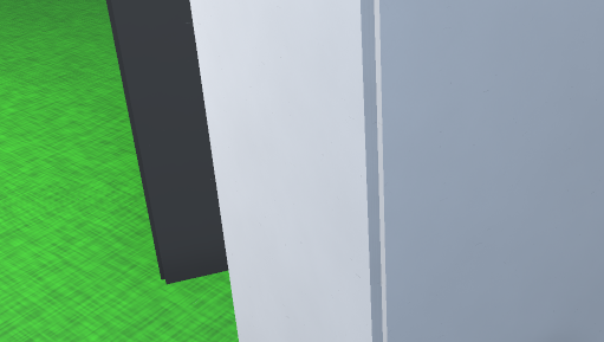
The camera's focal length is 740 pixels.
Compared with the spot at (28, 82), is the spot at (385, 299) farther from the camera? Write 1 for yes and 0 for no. 0
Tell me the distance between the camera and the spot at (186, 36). Around 55.5 centimetres
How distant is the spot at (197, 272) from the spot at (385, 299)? Around 34.8 centimetres
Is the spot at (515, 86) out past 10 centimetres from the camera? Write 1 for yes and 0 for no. 1
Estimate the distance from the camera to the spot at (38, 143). Around 91.7 centimetres
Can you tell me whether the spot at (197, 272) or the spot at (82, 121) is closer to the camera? The spot at (197, 272)
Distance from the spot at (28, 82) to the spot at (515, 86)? Around 93.1 centimetres
